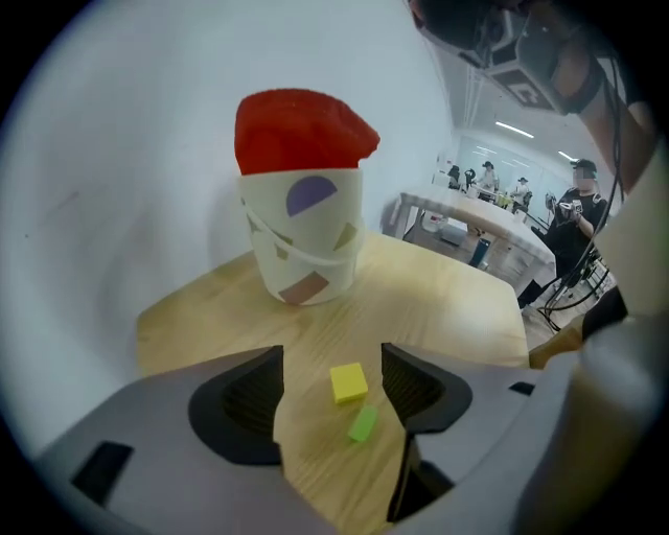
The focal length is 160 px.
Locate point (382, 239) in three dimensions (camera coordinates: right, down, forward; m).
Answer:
(0.144, -0.080, 0.438)

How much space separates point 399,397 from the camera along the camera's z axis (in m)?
0.066

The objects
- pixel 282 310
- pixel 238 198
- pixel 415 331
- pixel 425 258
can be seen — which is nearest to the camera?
pixel 415 331

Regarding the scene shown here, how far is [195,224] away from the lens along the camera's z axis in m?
0.256

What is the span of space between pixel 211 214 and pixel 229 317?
217mm

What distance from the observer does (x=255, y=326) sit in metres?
0.210

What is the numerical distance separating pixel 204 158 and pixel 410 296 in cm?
46.0

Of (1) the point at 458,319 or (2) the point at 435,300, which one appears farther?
(2) the point at 435,300

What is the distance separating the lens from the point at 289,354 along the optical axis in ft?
0.584

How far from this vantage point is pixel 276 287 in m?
0.232

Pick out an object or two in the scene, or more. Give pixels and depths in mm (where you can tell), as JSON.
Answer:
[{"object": "white patterned container", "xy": [303, 247], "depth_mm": 181}, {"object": "small green block", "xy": [363, 424]}, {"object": "yellow block", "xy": [350, 384], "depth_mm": 126}]

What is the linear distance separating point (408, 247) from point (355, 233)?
0.258 m

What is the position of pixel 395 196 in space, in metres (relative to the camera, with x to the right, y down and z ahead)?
(0.485, -0.540, 1.097)

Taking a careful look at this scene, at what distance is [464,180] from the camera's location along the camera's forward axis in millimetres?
3968

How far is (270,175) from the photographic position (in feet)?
0.440

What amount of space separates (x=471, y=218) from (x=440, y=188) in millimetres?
930

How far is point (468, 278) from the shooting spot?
0.294 m

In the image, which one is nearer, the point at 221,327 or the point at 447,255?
the point at 221,327
